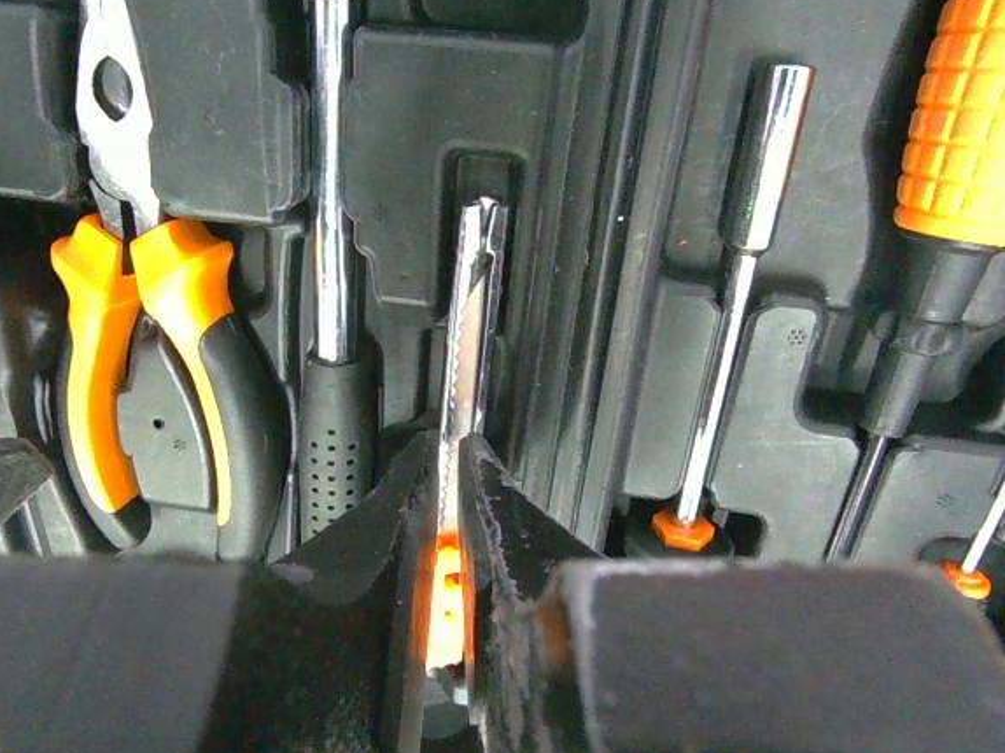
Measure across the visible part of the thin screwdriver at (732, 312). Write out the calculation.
Real span: about 10.3 cm
Edge pixels: (679, 547), (789, 66)
Span in the image = sqrt((789 - 679)^2 + (547 - 66)^2) = 493 px
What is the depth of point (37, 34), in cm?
13.6
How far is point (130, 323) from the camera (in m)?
0.168
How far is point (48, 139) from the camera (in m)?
0.145
